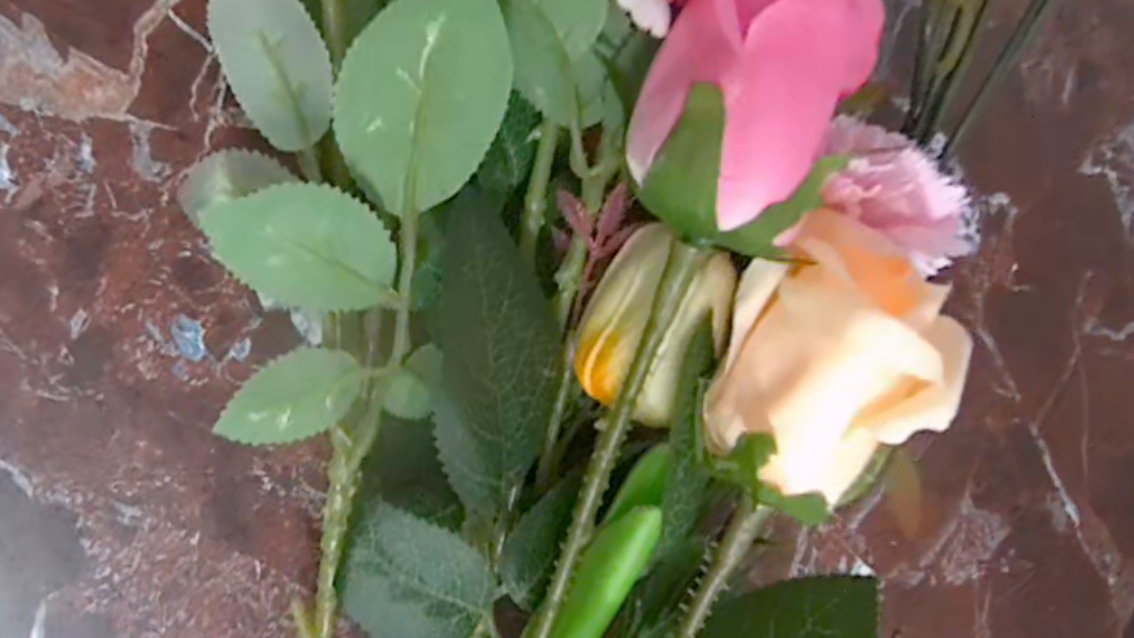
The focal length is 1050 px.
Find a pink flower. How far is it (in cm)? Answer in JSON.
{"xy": [778, 27], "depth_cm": 19.6}
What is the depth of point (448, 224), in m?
0.23
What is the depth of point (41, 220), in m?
0.24
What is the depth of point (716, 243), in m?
0.22
